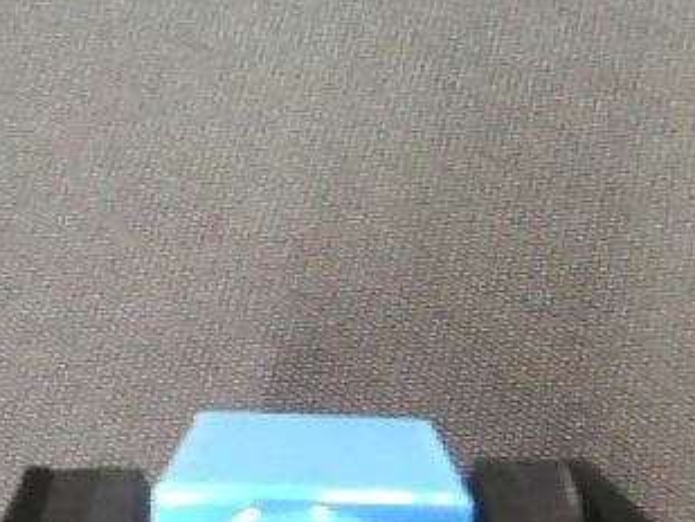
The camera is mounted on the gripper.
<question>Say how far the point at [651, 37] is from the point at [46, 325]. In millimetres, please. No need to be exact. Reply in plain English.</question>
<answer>The actual distance between the point at [651, 37] and the point at [46, 325] is close to 189 mm.</answer>
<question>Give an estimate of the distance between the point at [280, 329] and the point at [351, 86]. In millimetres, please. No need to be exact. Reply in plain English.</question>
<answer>Between the point at [280, 329] and the point at [351, 86], the distance is 75 mm.</answer>
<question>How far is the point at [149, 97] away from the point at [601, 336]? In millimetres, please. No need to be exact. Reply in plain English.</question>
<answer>As the crow flies, the point at [149, 97] to the point at [601, 336] is 143 mm.</answer>
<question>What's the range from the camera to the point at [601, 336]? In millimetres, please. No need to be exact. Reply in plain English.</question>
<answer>The point at [601, 336] lies at roughly 297 mm from the camera.</answer>
